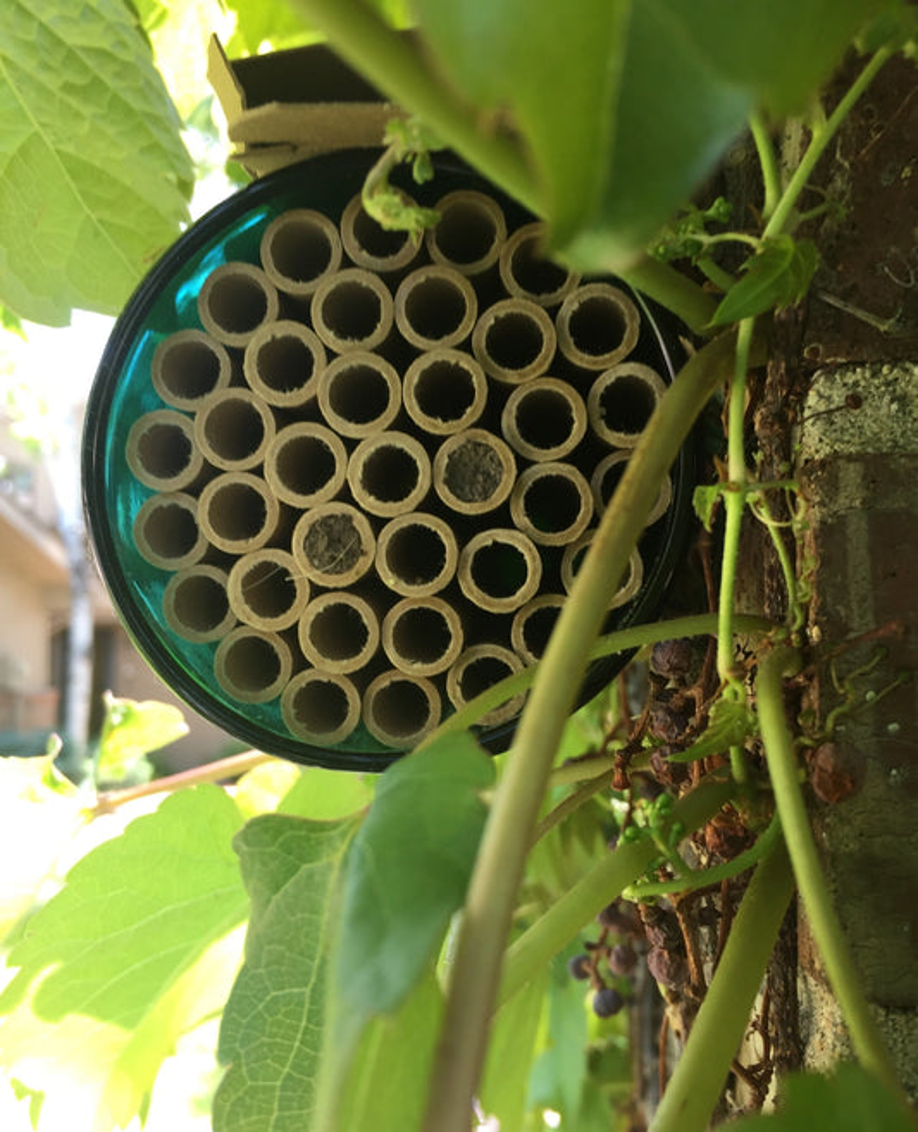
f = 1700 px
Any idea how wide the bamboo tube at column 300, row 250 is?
1.1 cm
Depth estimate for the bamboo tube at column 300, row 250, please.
22.4 cm
